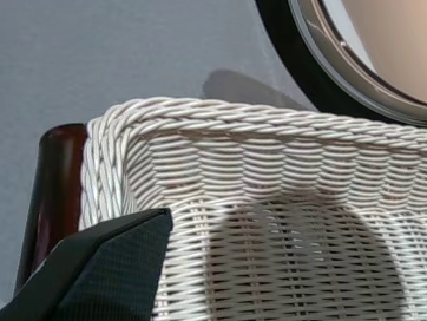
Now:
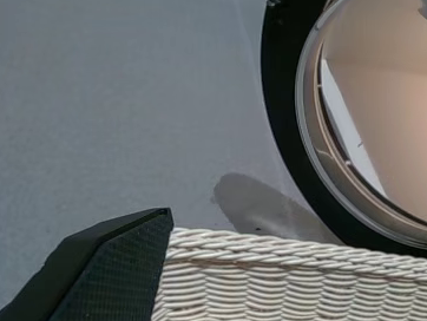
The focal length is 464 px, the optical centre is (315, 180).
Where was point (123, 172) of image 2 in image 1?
[106, 73]
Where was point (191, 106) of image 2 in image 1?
[172, 0]
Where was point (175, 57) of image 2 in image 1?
out of view
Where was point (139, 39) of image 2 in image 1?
out of view
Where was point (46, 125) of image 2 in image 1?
[17, 26]
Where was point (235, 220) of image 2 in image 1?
hidden
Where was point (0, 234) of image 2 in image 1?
out of view
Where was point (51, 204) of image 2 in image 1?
[34, 109]
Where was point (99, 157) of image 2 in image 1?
[79, 58]
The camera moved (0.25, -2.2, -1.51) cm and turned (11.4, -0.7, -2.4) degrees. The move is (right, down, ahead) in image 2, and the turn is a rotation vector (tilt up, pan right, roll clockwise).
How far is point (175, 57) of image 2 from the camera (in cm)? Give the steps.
In image 1: out of view, so can't triangulate
Depth by eye ≈ 100.2 cm
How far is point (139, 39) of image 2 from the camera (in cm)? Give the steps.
In image 1: out of view, so can't triangulate
Depth by eye ≈ 100.6 cm
